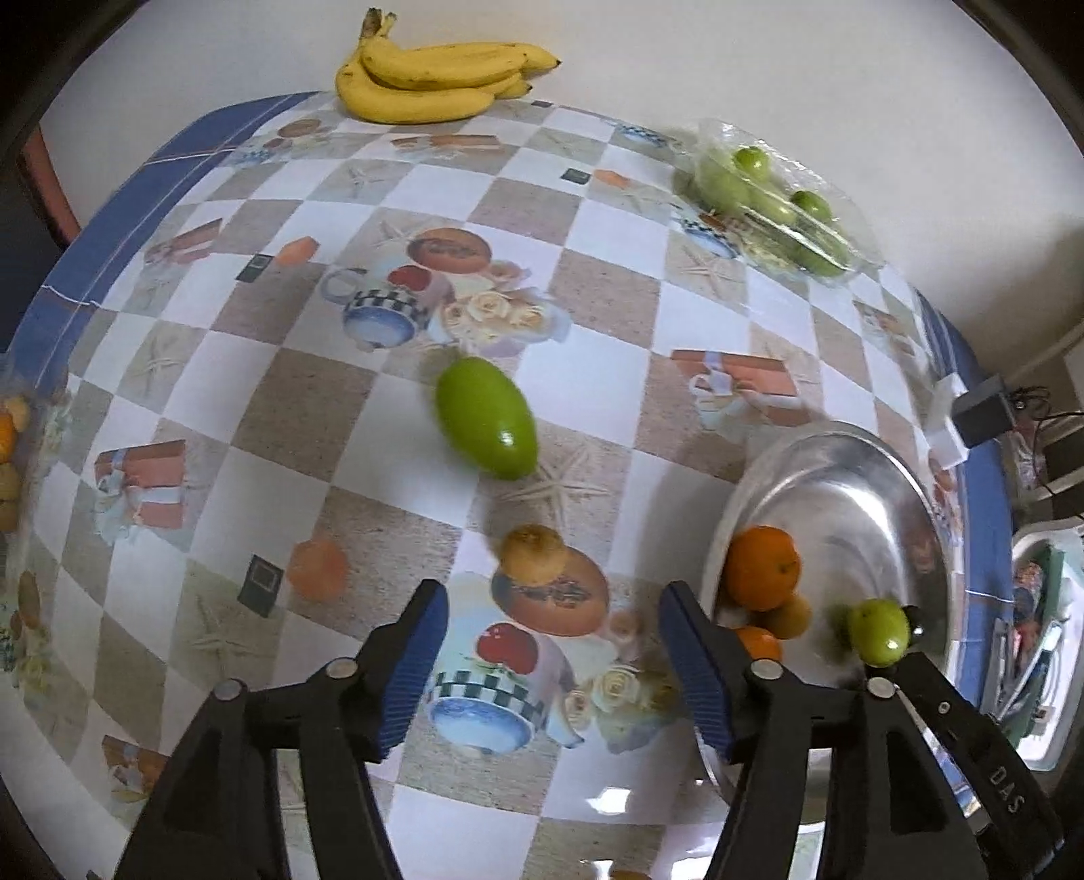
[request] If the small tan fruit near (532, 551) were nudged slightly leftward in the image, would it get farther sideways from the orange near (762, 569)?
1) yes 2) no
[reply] 1)
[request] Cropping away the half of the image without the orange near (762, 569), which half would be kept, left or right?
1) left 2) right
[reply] 2)
